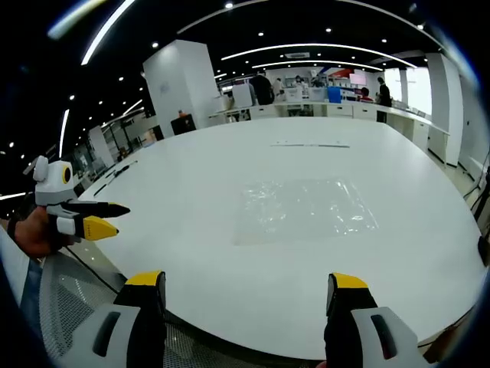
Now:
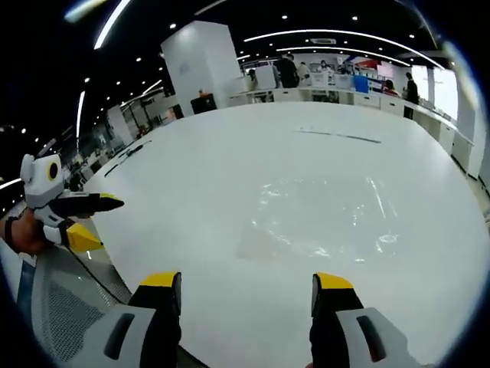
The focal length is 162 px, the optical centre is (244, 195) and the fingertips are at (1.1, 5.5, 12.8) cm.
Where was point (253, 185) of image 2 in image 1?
[236, 192]
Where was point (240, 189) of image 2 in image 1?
[227, 195]
